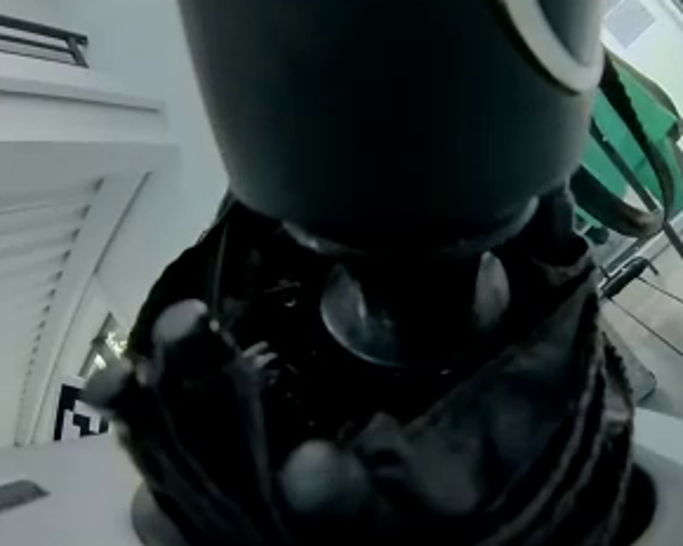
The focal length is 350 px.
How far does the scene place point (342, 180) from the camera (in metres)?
0.070

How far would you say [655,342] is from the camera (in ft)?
3.813

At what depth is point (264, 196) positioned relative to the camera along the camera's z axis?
83mm

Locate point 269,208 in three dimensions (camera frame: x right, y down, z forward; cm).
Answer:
(-1.7, -1.5, 8.5)

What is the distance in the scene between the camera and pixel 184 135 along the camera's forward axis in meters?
2.070

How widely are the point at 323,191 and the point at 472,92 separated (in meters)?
0.036

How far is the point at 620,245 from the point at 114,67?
11.197 feet

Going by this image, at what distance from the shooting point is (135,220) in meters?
2.349

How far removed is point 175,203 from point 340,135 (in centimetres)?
242.0

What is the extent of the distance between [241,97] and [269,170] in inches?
0.64

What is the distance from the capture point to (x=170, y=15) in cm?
186.3

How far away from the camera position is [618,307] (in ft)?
4.885

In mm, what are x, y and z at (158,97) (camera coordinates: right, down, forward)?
(-1189, -1045, 2043)

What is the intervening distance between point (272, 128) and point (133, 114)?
2.352m

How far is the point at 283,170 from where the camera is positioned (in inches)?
2.89

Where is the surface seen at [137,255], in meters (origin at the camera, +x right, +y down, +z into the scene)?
(-1.412, -0.092, 2.421)

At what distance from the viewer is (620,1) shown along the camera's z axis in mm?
1238

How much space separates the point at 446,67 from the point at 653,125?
0.984 m
